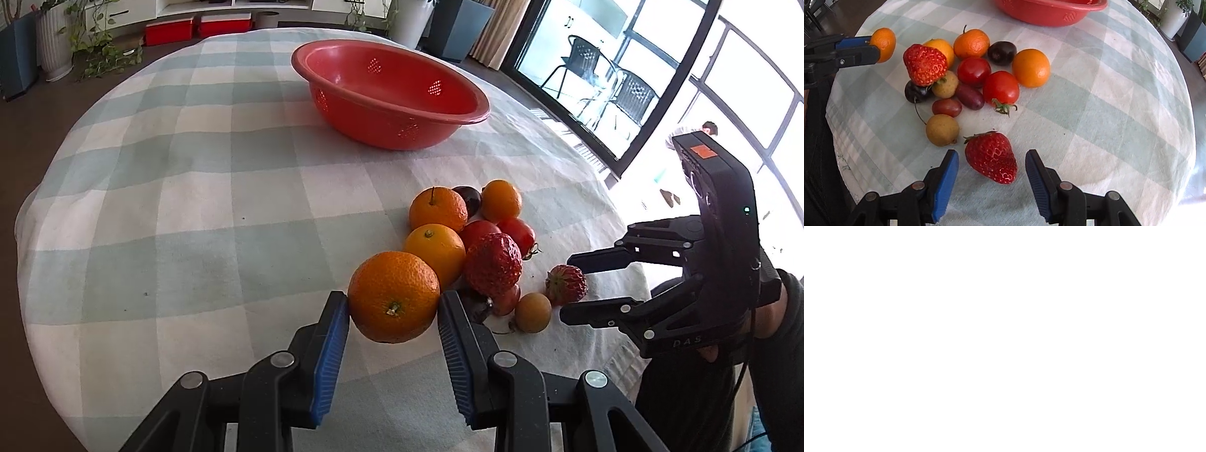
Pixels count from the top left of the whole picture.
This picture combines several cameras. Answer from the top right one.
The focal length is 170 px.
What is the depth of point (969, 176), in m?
0.13
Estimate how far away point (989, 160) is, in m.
0.11
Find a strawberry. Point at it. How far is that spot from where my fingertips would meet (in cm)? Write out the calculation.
Where the fingertips would meet: pixel (992, 157), depth ≈ 12.9 cm
Strawberry: pixel (992, 158), depth ≈ 10.9 cm
Forward = object depth − fingertip depth = 10.9 − 12.9 = -2.0 cm
Right of the fingertips ≈ 0.0 cm
Down from the fingertips ≈ -0.5 cm
Total distance = √(forward² + right² + down²) = √((-2.0)² + 0.0² + (-0.5)²) = 2.1 cm
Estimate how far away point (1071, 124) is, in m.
0.14
